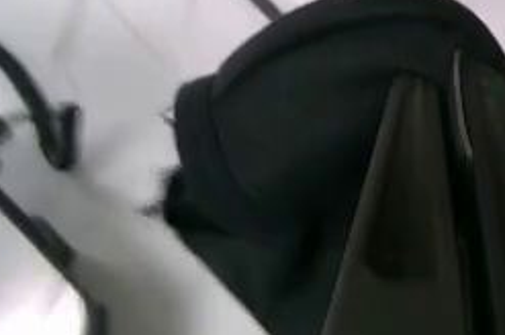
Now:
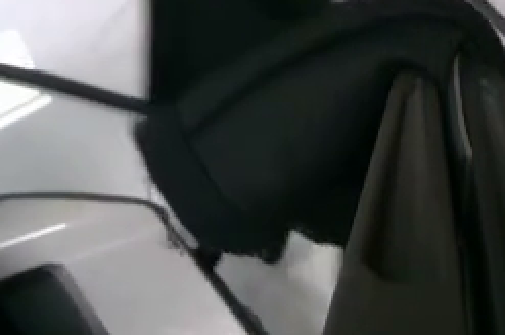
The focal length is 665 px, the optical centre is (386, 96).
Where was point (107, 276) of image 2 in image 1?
out of view
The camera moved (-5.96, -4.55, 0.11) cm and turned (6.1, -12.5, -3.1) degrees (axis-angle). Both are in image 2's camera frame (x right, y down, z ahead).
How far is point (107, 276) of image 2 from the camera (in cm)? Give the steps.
Same point in image 1: out of view, so can't triangulate
Depth ≈ 57.1 cm
